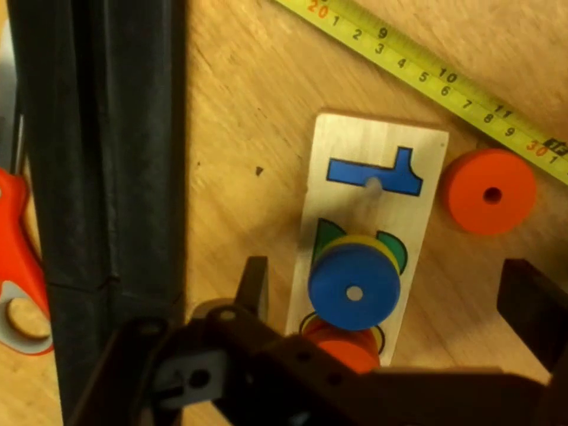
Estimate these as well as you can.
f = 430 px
Depth reading at the loose orange disc @ (470,195)?
Its depth is about 6.9 in.
Please compare pixel (414,331) and the blue numeral @ (352,172) and say which is nearer to the camera.
The blue numeral @ (352,172) is closer.
The peg board @ (376,133) and pixel (219,383): which of them is farther from the lens?
The more distant is the peg board @ (376,133).
